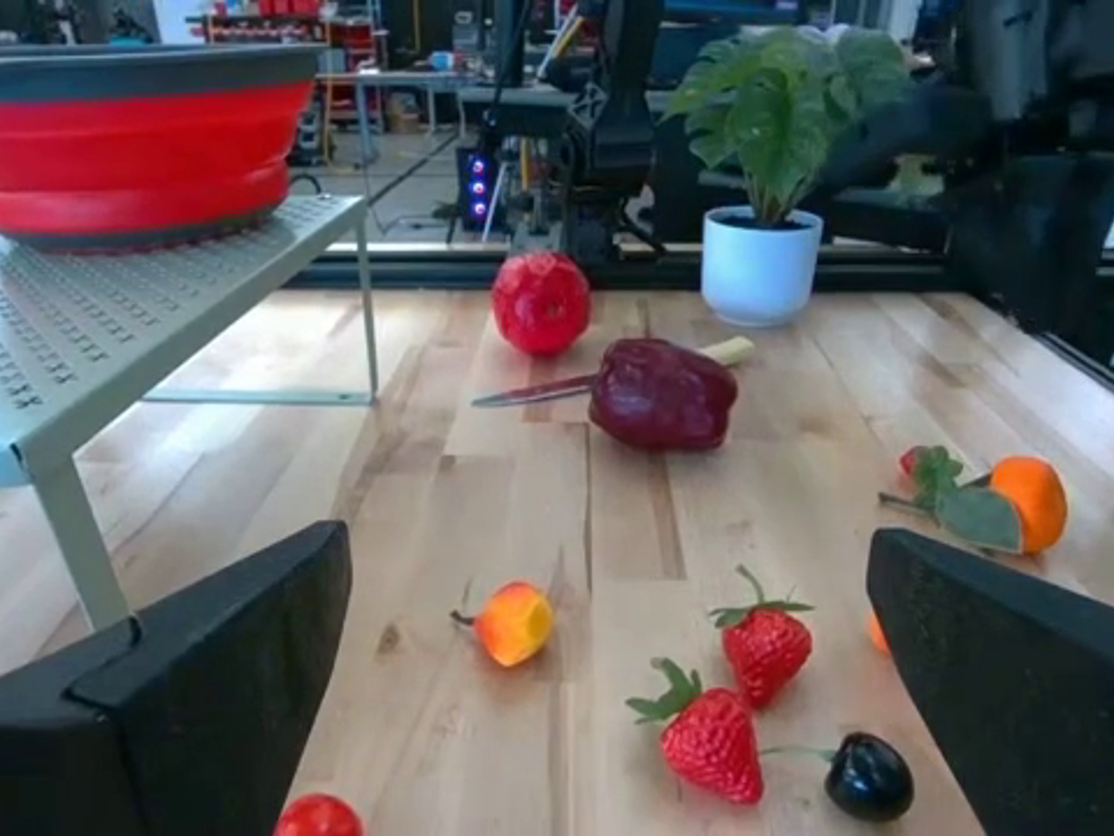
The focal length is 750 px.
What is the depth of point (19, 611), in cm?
33.6
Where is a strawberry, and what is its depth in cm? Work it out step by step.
Pixel: (711, 755)
Edge pixels: (679, 777), (725, 691)
Size in the image = √((725 - 679)² + (777 - 691)²) = 98 px
Physical size ≈ 3.1 cm
Distance from the camera = focal length · physical size / size in the image = 750 · 3.1 / 98 = 23.7 cm
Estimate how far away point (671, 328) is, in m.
0.647
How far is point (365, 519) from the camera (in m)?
0.394
